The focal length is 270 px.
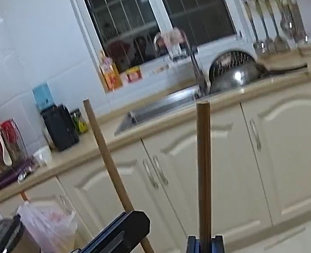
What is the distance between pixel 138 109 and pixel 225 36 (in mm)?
721

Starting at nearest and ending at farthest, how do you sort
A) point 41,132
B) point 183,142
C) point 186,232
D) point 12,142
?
1. point 183,142
2. point 186,232
3. point 12,142
4. point 41,132

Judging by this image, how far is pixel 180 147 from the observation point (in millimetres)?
1140

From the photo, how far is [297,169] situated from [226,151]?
0.37 m

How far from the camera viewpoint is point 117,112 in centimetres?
167.6

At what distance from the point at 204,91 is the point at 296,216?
841mm

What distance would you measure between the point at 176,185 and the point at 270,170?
43.9cm

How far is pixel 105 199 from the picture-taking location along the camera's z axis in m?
1.21

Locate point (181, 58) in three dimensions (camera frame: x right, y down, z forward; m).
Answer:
(0.131, -0.379, 1.491)

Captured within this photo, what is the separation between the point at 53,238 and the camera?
1105 mm

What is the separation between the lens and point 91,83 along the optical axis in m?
1.65

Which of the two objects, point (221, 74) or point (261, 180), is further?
point (221, 74)

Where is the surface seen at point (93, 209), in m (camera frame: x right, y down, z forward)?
(-0.298, 0.375, 1.227)

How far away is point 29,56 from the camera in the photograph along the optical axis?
5.180 ft

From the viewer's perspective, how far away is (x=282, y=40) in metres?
1.53

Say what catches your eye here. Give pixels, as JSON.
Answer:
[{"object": "darker brown chopstick", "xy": [204, 186]}]

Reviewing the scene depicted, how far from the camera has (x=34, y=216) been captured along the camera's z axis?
1132 mm

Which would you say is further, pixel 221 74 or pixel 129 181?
pixel 221 74
